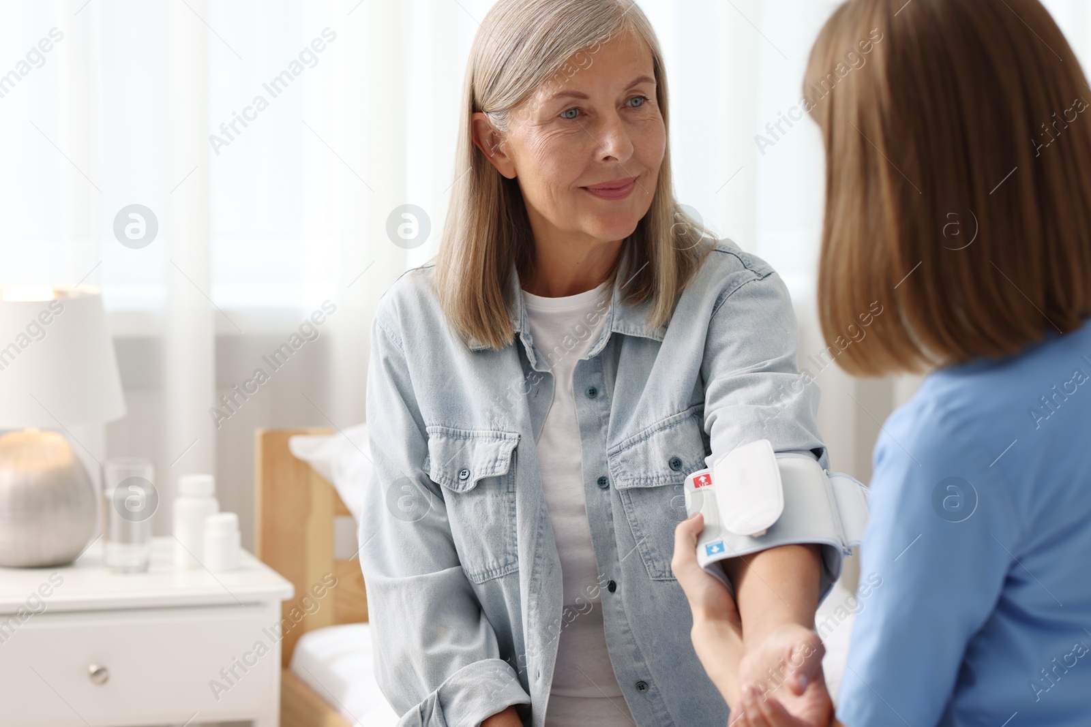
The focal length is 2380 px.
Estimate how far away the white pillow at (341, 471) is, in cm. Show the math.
Endpoints: (358, 424), (358, 521)
Real size ~ 15.4 cm
Size in pixels = 521 - 424 = 97 px
Distance = focal length * real size / size in pixels = 2380 * 15.4 / 97 = 377.9 cm
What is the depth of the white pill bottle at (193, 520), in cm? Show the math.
Endpoints: (195, 473), (195, 567)
Real size ~ 14.5 cm
Size in pixels = 567 - 473 = 94 px
Distance = focal length * real size / size in pixels = 2380 * 14.5 / 94 = 367.1 cm
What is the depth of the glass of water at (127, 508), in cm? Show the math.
Endpoints: (130, 457), (130, 572)
Real size ~ 17.2 cm
Size in pixels = 572 - 457 = 115 px
Distance = focal length * real size / size in pixels = 2380 * 17.2 / 115 = 356.0 cm
